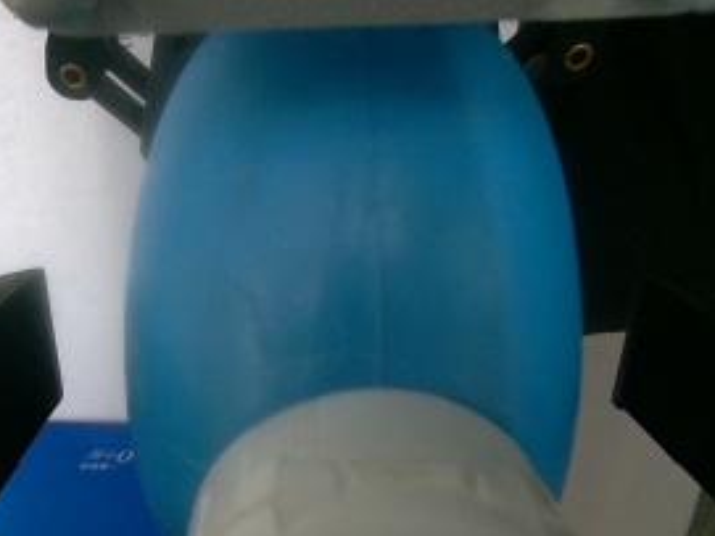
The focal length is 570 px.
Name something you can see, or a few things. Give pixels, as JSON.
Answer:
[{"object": "blue bottle", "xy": [352, 217]}, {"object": "white cap", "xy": [378, 495]}]

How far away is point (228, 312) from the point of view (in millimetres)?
80

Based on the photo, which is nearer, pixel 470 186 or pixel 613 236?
pixel 470 186

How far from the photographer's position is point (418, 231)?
83 millimetres

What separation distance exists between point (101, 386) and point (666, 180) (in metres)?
0.36

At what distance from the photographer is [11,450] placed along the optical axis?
78 mm

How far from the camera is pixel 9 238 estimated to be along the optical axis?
0.829ft

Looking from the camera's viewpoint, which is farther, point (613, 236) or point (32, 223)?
point (613, 236)

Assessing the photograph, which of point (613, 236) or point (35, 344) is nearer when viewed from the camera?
point (35, 344)

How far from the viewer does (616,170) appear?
1.263ft

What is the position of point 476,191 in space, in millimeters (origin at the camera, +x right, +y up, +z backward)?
(17, 11, -85)

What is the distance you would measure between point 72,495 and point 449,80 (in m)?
0.25

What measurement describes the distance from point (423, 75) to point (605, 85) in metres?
0.34

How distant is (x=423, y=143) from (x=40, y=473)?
257mm

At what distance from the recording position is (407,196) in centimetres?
8.2

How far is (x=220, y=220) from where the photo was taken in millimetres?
81

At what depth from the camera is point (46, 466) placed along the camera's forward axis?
10.06 inches

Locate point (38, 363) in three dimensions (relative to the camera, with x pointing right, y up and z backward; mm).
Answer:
(-51, -15, -85)
